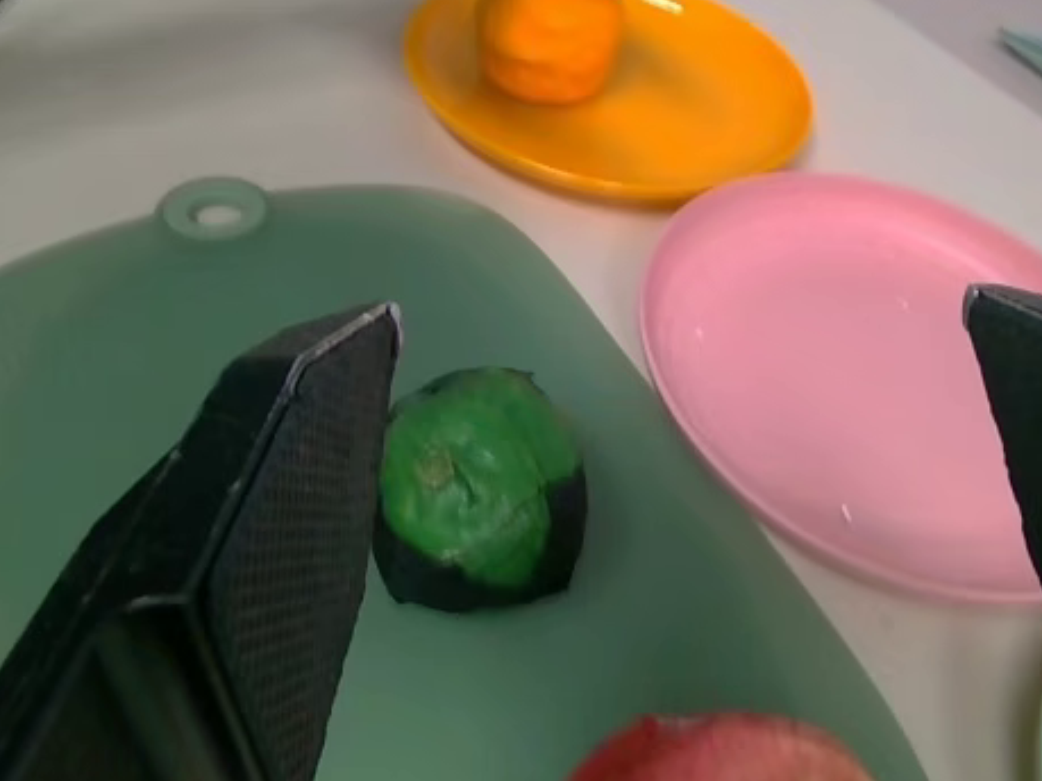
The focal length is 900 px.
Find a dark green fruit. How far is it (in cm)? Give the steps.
Location: (484, 498)
Endpoints: (481, 368), (481, 607)
Span in the image = 607 - 368 = 239 px
Real span ≈ 5.7 cm
Distance = focal length × real span / span in the image = 900 × 5.7 / 239 = 21.5 cm
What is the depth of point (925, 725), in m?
0.24
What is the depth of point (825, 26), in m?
0.55
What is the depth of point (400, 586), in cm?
21.5
